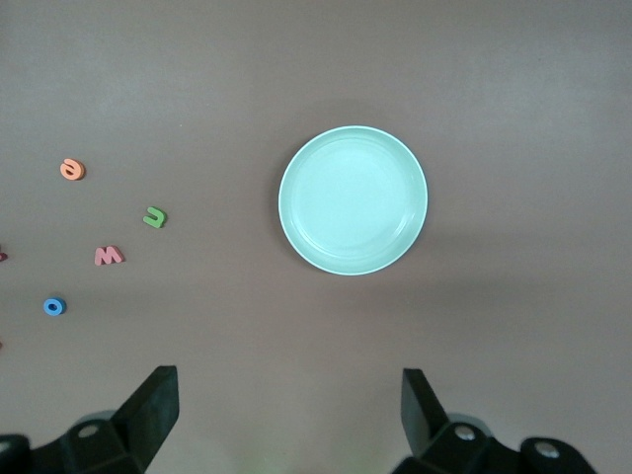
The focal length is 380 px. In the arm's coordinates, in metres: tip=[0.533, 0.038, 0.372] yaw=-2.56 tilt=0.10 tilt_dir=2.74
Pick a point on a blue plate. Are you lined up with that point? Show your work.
Blue plate: pixel (354, 190)
Spot straight below the gripper: (292, 229)
Error right in the picture: about 0.085 m
Error up in the picture: about 0.051 m
Picture right, in the arm's axes = (cos(yaw), sin(yaw)) = (cos(-2.56), sin(-2.56)) = (-0.836, -0.549)
Picture up, in the arm's axes = (-sin(yaw), cos(yaw)) = (0.549, -0.836)
Move = error right * picture right + error up * picture up = 0.085 * (-0.836, -0.549) + 0.051 * (0.549, -0.836) = (-0.043, -0.089) m
Target = tip + move = (0.533, 0.038) + (-0.043, -0.089) = (0.490, -0.051) m
Length of the move = sqrt((-0.043)^2 + (-0.089)^2) = 0.099 m
Lined up (within 0.02 m)? 0.099 >= 0.02, so no
